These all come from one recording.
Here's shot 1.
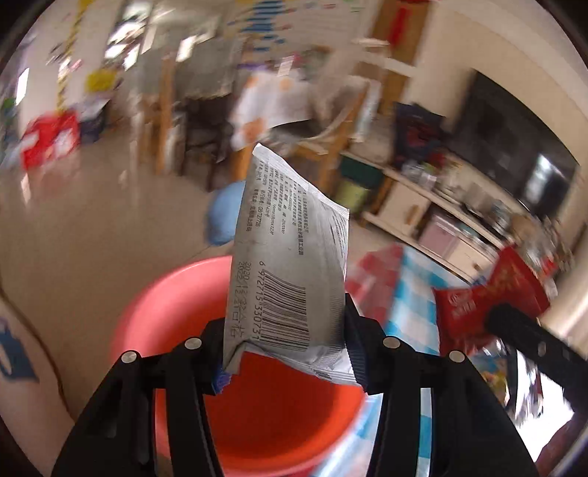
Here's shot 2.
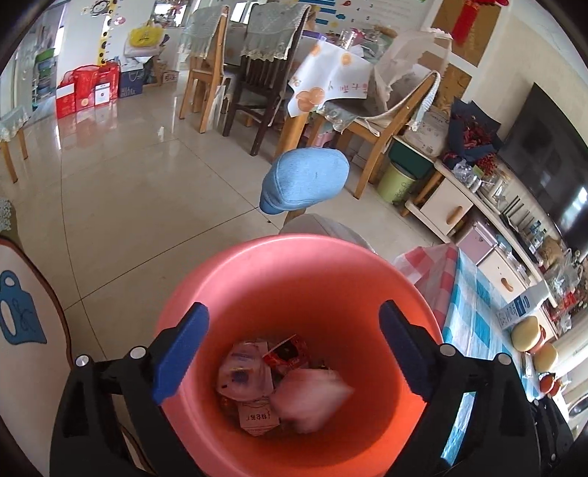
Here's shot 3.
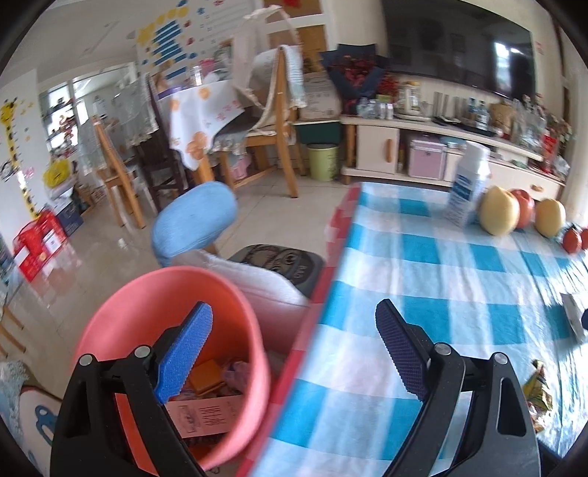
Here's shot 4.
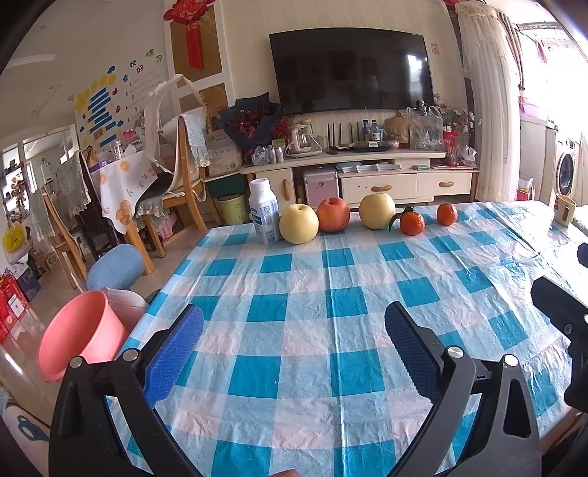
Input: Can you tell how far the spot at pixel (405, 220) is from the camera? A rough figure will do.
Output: approx. 42 cm
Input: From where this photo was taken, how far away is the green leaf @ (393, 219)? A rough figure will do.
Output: approx. 45 cm
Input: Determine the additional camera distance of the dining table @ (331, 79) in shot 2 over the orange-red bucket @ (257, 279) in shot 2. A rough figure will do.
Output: approx. 70 cm
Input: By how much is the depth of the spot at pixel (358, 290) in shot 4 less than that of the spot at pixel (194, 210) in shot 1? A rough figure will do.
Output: 84 cm
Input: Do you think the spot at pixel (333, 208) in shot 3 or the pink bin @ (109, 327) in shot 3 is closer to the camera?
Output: the pink bin @ (109, 327) in shot 3
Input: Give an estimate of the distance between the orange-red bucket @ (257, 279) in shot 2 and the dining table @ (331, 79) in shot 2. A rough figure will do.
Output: approx. 109 cm
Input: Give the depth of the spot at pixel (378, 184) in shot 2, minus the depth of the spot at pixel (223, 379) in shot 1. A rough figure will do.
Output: 147 cm
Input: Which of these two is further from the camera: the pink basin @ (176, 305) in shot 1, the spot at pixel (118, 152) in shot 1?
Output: the spot at pixel (118, 152) in shot 1
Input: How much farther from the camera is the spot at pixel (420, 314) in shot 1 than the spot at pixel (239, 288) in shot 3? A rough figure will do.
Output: 7 cm
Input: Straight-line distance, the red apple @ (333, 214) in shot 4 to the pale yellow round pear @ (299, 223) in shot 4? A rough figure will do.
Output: approx. 8 cm
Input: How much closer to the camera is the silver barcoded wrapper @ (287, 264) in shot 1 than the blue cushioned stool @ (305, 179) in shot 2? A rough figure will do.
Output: 31 cm
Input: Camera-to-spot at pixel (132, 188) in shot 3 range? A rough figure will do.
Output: approx. 125 cm
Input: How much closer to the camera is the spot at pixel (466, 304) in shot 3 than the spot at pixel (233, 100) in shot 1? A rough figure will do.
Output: 78 cm
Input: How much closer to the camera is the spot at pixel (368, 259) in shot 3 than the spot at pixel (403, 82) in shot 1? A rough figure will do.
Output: 93 cm
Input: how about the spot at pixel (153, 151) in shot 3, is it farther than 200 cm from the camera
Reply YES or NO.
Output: NO
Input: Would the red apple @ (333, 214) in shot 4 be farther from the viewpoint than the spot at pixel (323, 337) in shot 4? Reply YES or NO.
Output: YES
